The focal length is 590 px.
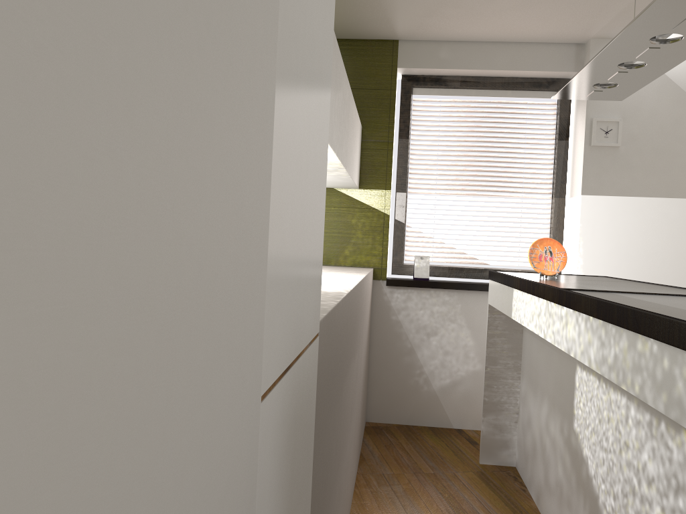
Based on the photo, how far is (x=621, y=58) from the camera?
221cm

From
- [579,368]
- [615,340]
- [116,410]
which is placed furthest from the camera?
[579,368]

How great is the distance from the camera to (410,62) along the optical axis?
13.5 ft

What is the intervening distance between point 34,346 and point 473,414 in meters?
4.14

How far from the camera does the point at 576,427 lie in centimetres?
238

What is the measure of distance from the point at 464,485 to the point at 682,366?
2.25 m

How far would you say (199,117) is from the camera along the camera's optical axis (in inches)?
16.6

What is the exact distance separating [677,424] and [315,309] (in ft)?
3.51

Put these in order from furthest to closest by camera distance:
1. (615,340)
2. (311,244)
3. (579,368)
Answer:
(579,368) → (615,340) → (311,244)

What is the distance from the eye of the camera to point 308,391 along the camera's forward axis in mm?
1089

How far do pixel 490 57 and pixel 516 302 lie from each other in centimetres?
211

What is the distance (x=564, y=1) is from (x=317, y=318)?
296 centimetres

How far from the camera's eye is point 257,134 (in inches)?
23.4

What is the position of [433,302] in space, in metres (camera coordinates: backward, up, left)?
(-4.12, -0.31, -0.63)

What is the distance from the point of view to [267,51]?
0.62 metres

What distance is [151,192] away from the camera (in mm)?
345

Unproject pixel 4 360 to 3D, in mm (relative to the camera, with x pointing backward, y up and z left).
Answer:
(-222, -39, 126)

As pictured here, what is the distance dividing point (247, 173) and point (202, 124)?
0.44 feet

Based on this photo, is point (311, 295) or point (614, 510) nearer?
point (311, 295)

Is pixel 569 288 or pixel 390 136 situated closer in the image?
pixel 569 288

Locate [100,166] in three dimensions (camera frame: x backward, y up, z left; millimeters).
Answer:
(-286, 43, 117)

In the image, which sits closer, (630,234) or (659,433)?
(659,433)

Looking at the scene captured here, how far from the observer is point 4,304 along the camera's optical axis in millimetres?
220
